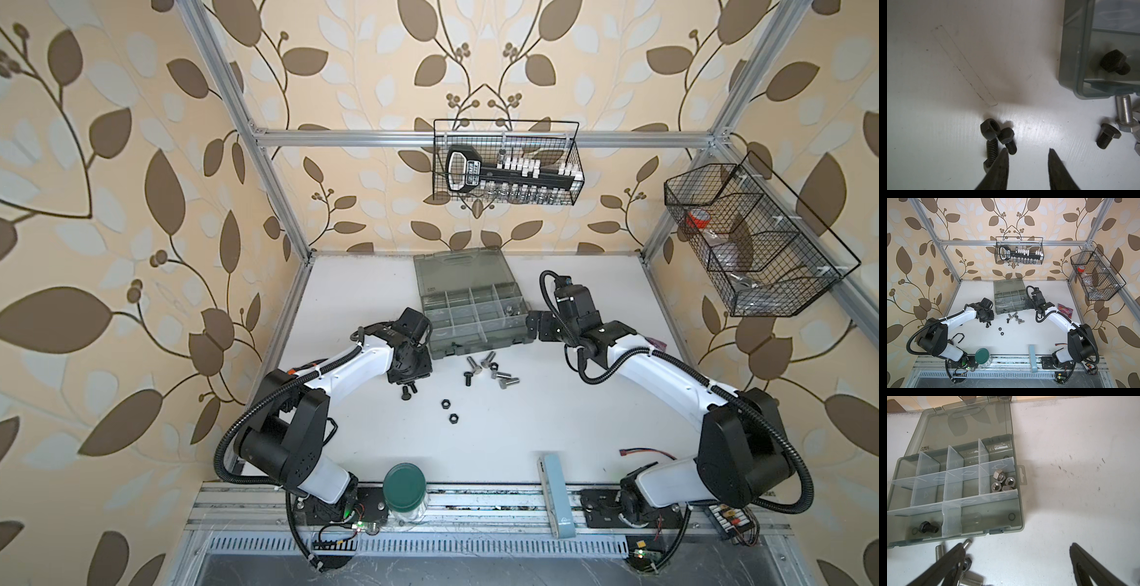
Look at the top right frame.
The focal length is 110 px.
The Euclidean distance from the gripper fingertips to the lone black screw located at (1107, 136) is 125 mm.
